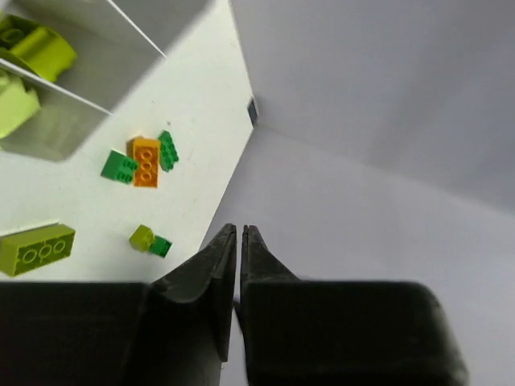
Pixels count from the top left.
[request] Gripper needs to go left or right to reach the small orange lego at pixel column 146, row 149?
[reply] left
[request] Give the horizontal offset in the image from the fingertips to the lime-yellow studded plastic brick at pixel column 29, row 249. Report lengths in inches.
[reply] left: 7.8 inches
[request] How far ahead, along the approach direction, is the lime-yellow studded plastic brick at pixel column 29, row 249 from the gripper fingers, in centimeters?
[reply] 6.0 centimeters
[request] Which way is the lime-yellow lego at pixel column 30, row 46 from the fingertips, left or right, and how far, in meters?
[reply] left: 0.136 meters
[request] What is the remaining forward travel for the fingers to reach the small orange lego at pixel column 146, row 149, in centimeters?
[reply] 21.7 centimeters
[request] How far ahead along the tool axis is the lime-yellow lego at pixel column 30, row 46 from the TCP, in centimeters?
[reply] 11.7 centimeters
